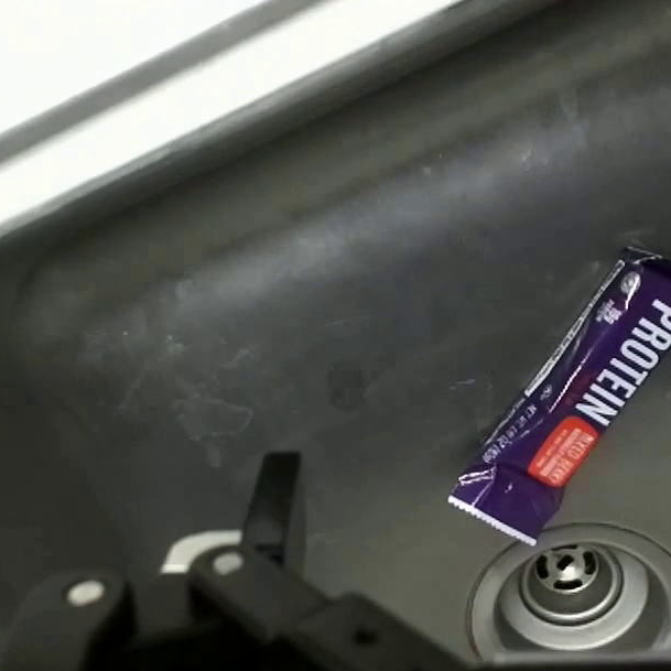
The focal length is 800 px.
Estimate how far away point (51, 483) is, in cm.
33.0
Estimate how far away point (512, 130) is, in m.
0.323
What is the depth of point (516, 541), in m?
0.399
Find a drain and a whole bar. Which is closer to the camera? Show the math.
Drain: pixel (570, 590), depth: about 42.3 cm
Whole bar: pixel (593, 385), depth: about 34.2 cm
Compare the depths: 34.2 < 42.3
Answer: whole bar
